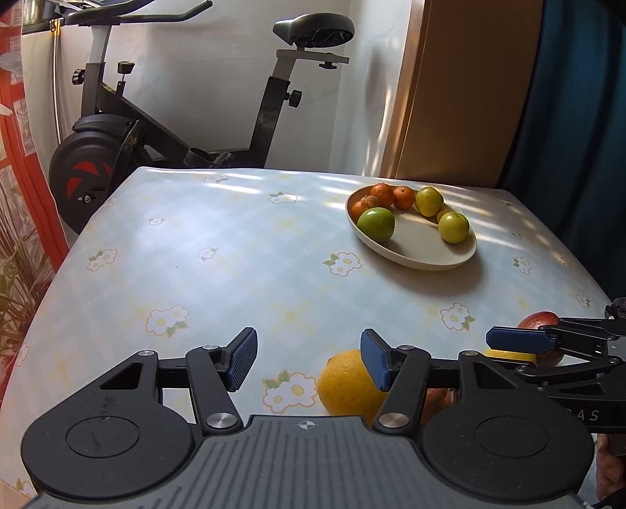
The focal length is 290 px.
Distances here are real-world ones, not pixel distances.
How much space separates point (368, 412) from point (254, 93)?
1.10 m

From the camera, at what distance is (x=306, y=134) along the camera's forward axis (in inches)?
43.28

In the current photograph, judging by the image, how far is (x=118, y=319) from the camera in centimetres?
25.2

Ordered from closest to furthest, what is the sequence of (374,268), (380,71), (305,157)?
(374,268), (380,71), (305,157)

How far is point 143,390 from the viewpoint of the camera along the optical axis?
0.07 meters

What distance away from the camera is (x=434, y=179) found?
613 millimetres

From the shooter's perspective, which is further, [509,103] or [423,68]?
[509,103]

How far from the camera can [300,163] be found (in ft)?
3.87

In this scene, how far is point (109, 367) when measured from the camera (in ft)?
0.69

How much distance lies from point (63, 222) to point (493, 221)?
1.37m

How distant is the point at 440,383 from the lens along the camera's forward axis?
9.3cm

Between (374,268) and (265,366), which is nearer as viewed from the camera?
(265,366)

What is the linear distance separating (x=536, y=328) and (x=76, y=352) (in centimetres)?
47.1

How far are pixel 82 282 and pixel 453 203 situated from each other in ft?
2.02

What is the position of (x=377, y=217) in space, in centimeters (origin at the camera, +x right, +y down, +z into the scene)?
(8.7, -5.9, 35.3)

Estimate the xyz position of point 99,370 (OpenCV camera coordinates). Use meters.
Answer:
(-0.193, 0.098, 0.207)

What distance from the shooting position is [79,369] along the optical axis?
0.20 metres

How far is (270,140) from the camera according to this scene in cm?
82.5

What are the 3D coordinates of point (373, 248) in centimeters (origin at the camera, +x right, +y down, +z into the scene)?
(7.9, -1.9, 34.8)

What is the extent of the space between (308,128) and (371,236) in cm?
88.9

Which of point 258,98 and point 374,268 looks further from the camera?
point 258,98

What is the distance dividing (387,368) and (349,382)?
92mm

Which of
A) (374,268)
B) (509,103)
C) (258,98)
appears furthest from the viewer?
(258,98)
